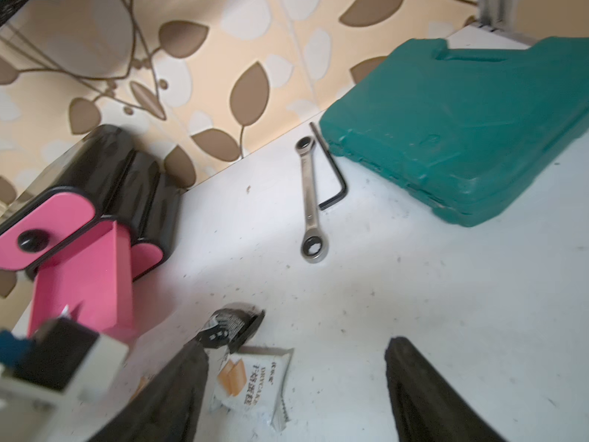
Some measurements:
- Looking from the camera, where would a wedge on the round black knob stop it from drifting sideways into the white packet at (x=252, y=374), right or left?
- right
- Scanning the image from right to left, is the round black knob passed before the white packet at (x=252, y=374)?
- no
